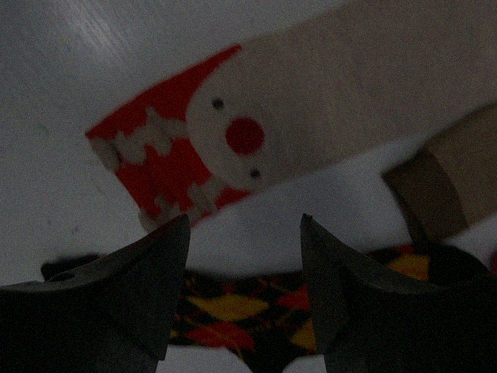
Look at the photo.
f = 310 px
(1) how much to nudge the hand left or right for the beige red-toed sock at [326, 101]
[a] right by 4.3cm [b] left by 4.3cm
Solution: a
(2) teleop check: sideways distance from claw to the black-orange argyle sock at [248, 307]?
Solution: right by 0.1cm
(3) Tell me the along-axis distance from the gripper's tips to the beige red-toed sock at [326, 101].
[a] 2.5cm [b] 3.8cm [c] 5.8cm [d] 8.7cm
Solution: c
